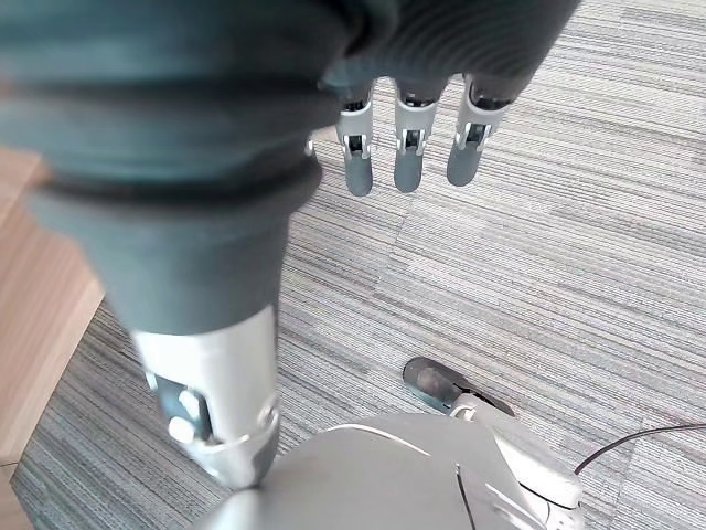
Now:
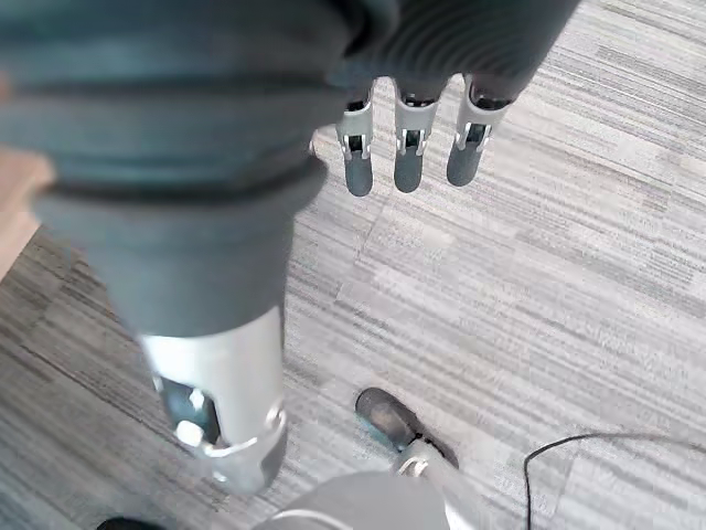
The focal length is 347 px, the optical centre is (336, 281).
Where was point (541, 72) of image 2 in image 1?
[562, 46]
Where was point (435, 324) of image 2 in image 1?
[472, 308]
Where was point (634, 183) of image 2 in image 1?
[679, 141]
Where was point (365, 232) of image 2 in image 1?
[397, 226]
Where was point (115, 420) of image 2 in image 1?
hidden
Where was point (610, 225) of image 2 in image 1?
[656, 189]
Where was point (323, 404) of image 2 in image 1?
[370, 391]
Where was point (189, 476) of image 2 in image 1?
hidden
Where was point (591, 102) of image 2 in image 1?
[622, 65]
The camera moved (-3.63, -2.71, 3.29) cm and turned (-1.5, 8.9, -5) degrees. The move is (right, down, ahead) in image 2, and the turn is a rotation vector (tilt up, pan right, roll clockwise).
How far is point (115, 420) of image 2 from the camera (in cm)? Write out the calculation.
Match in image 1: hidden, so can't triangulate
Depth by eye ≈ 63.9 cm
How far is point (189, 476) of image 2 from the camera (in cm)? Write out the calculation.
Match in image 1: hidden, so can't triangulate
Depth by eye ≈ 60.7 cm
